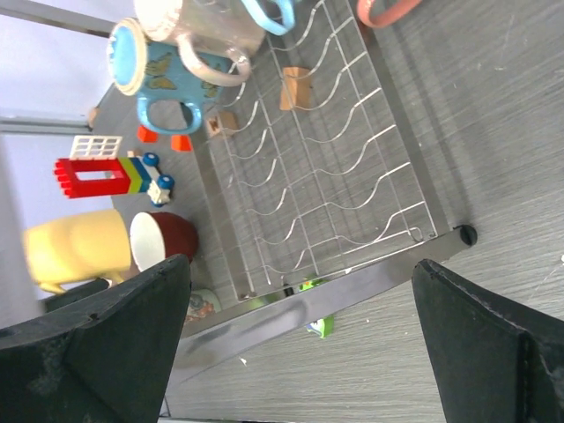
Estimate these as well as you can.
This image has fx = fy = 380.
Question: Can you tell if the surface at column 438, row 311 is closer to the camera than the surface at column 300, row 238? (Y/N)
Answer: Y

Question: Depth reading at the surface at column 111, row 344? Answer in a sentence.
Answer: The surface at column 111, row 344 has a depth from the camera of 91 millimeters.

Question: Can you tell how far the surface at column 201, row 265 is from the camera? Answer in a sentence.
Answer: The camera is separated from the surface at column 201, row 265 by 674 millimeters.

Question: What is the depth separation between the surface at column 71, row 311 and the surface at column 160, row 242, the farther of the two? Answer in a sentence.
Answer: How much farther the surface at column 160, row 242 is than the surface at column 71, row 311 from the camera: 539 millimeters.

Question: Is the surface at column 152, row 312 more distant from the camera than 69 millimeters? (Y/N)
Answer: Y

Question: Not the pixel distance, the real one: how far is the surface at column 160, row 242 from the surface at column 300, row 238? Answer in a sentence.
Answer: The 3D distance between the surface at column 160, row 242 and the surface at column 300, row 238 comes to 253 millimeters.

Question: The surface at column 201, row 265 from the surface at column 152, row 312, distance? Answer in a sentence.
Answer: From the surface at column 201, row 265 to the surface at column 152, row 312 it is 573 millimeters.

